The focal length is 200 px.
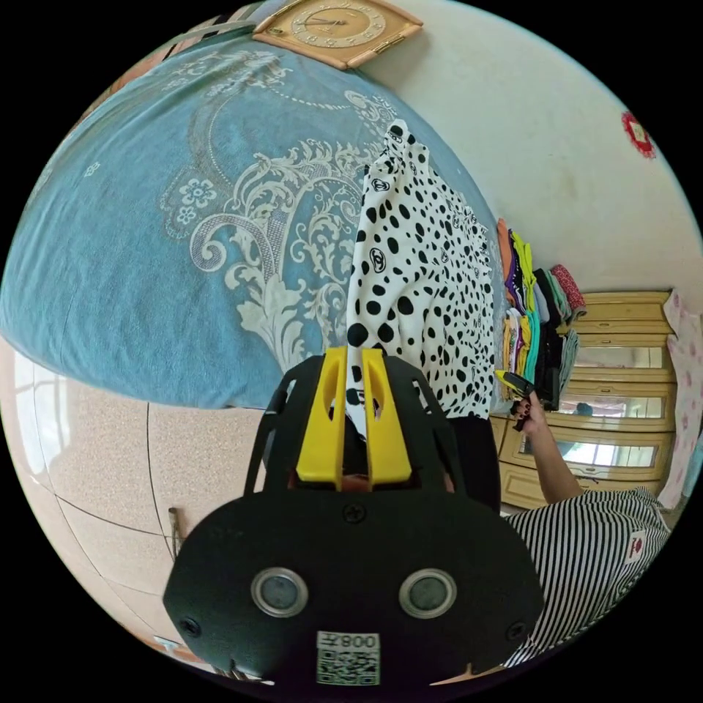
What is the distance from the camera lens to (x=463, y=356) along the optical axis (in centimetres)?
45.8

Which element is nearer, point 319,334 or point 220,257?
point 220,257

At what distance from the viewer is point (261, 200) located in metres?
0.18

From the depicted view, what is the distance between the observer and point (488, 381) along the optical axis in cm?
56.3

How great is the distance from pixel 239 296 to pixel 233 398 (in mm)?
100

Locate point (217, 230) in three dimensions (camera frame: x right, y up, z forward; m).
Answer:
(-0.136, 0.126, 0.153)

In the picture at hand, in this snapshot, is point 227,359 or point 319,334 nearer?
point 227,359

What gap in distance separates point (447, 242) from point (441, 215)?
0.08 metres

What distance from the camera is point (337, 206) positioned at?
24.1 centimetres

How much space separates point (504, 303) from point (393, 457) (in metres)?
1.03

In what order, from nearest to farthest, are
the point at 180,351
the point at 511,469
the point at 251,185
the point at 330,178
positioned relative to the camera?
the point at 180,351 < the point at 251,185 < the point at 330,178 < the point at 511,469

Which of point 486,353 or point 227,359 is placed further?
point 486,353

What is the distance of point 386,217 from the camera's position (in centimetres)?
29.4

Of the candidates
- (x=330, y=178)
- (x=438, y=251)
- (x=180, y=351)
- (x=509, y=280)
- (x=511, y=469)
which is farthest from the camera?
(x=511, y=469)

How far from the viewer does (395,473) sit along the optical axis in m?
0.06

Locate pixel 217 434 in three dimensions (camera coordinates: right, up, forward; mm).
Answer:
(-500, -279, 612)

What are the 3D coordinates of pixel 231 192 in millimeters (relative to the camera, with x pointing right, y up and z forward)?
(-135, 179, 154)

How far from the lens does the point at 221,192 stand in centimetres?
14.8

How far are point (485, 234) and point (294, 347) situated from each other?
935 mm

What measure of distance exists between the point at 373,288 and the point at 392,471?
24.9 cm

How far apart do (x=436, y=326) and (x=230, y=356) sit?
35.0cm

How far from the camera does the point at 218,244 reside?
15.6 centimetres

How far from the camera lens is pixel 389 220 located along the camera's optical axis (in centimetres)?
29.8
